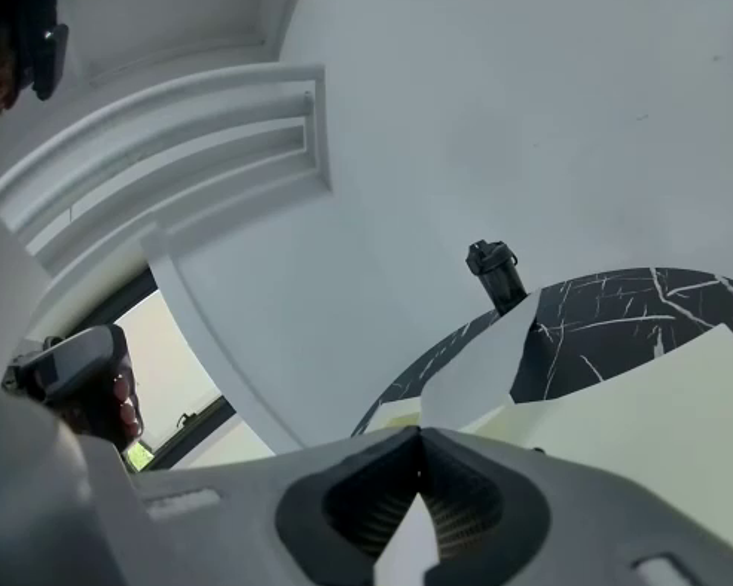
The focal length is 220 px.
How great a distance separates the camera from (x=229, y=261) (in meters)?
1.092

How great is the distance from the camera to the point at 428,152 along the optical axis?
2.471 ft

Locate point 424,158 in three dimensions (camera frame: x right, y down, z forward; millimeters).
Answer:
(201, -518, 779)

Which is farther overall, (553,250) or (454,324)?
(454,324)

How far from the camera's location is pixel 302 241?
4.121 ft

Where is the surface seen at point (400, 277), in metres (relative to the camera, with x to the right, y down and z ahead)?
(0.189, -0.089, 1.249)

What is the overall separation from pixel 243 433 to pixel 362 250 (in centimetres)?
131.1

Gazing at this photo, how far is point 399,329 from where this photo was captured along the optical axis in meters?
1.321

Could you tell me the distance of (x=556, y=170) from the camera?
1.473 feet

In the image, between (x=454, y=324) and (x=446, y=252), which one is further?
(x=454, y=324)

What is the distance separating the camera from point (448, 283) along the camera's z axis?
0.983 m

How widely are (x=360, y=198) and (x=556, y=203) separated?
3.073ft

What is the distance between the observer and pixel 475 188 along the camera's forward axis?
68.0cm

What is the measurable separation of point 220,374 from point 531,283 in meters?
1.322

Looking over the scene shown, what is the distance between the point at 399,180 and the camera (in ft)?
3.054

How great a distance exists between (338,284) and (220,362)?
694 millimetres

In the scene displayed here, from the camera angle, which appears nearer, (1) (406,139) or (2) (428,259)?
(1) (406,139)
